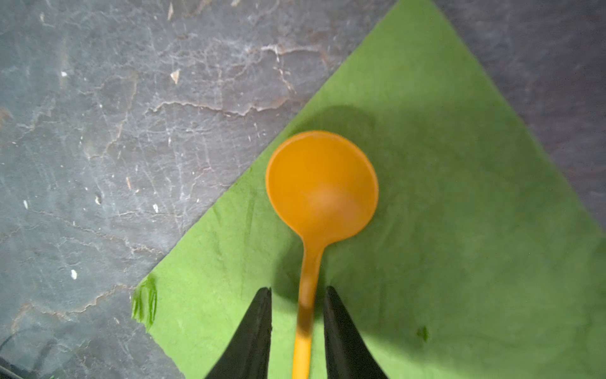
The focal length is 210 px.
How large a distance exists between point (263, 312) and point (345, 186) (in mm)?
52

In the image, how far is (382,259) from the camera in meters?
0.086

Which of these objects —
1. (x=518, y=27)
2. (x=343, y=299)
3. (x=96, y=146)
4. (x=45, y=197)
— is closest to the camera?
(x=518, y=27)

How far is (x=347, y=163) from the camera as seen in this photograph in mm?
74

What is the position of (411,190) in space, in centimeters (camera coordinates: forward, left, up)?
(7.8, -4.2, -0.3)

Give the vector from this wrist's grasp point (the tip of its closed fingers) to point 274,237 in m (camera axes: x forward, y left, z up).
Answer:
(0.004, 0.009, 0.026)

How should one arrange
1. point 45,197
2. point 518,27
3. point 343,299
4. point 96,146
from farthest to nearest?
point 45,197, point 96,146, point 343,299, point 518,27

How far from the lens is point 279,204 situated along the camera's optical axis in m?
0.085

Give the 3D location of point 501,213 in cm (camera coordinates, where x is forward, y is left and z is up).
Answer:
(7.2, -6.9, -1.0)

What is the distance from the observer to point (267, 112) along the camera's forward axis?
0.297 feet

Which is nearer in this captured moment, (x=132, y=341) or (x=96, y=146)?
(x=96, y=146)

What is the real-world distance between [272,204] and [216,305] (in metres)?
0.071

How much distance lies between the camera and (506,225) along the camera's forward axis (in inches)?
2.84

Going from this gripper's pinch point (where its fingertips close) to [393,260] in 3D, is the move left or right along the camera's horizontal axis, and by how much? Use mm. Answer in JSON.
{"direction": "right", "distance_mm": 39}

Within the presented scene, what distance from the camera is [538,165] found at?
0.219 feet

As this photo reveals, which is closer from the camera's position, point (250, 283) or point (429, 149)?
point (429, 149)

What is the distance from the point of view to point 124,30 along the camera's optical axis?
102mm

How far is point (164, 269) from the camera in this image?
0.123 m

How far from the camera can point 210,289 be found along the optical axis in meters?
0.115

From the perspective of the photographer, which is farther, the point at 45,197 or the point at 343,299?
the point at 45,197

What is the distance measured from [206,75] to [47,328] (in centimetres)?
26.5

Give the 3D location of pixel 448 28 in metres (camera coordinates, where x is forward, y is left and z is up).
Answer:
(0.066, -0.048, 0.045)

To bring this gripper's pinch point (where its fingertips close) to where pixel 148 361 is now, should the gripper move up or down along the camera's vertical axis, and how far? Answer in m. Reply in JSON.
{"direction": "down", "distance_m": 0.072}

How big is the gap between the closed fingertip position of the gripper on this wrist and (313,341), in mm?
26

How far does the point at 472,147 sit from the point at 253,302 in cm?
9.4

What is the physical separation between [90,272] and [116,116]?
113mm

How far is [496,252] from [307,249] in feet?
0.220
